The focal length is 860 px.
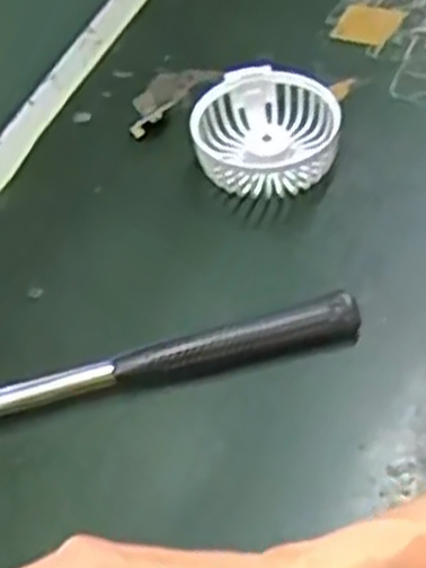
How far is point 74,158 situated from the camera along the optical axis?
0.577 m

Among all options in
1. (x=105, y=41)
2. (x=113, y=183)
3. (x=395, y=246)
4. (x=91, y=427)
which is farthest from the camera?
(x=105, y=41)

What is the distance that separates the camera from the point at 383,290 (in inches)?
18.66

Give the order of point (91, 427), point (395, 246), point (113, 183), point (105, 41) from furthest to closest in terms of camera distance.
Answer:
point (105, 41)
point (113, 183)
point (395, 246)
point (91, 427)

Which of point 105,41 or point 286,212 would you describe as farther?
point 105,41

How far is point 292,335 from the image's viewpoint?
0.442m

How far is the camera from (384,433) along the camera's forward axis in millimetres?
412

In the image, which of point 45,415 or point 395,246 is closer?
point 45,415

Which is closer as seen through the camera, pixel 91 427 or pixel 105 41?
pixel 91 427

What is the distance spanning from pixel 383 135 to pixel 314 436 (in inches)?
9.08

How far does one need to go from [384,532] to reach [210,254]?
0.766ft

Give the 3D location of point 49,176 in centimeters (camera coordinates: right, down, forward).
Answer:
(-10.3, -6.7, 56.5)

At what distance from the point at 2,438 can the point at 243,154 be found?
223 millimetres

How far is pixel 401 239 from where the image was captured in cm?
50.3

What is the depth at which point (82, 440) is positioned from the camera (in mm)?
431

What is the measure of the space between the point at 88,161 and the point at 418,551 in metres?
0.354

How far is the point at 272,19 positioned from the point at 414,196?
0.679ft

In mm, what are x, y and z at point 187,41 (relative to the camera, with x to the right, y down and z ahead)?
(-17, -174, 648)

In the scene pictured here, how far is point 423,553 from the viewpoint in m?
0.314

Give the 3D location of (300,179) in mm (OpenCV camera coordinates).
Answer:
(54, -63, 530)

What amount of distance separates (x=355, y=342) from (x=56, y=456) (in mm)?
164

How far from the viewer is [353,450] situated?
1.350 feet

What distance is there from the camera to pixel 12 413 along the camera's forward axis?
0.437 m
